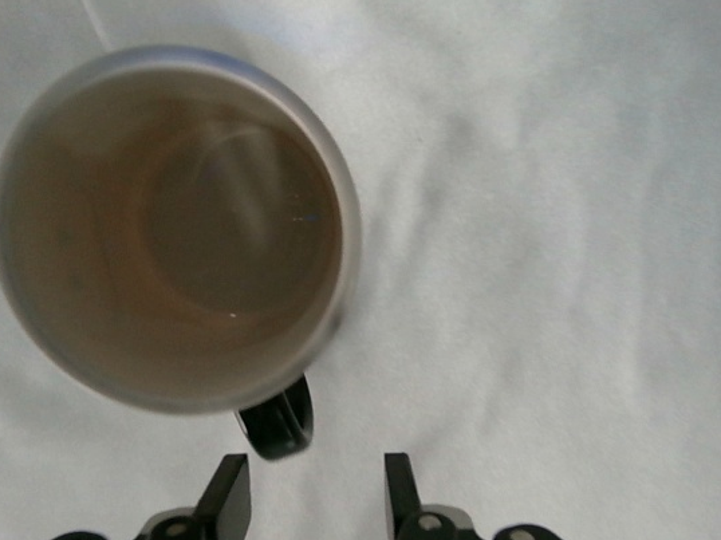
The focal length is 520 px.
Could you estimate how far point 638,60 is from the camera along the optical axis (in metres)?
0.219

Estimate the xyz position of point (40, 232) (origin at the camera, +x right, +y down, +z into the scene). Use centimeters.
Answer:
(-10.0, -1.2, 15.9)

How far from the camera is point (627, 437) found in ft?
0.784

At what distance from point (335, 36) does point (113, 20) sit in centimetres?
8.7

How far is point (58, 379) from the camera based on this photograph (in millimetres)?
217

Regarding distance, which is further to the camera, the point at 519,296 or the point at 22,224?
the point at 519,296

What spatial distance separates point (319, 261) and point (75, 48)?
0.127 m

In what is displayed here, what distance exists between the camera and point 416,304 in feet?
0.735

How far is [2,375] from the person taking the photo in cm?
21.5

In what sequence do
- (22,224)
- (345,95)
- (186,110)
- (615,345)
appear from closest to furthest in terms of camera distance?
(22,224) → (186,110) → (345,95) → (615,345)

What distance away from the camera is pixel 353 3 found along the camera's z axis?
0.209 meters

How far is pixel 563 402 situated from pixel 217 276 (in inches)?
6.41

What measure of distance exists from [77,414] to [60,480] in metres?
0.032

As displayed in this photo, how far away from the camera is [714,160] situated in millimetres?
226

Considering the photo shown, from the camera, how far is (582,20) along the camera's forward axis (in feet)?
0.708

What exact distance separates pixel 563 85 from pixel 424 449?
16.8cm

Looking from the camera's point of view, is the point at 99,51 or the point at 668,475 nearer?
the point at 99,51

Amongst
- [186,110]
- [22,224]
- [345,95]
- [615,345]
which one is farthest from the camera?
[615,345]

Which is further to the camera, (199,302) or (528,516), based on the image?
(528,516)

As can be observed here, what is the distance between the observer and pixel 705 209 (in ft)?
0.750

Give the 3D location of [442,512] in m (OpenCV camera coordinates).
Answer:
(0.019, 0.056, 0.118)

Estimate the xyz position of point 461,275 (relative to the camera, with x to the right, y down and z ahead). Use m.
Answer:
(0.043, 0.002, 0.224)

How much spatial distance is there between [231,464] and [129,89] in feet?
0.419
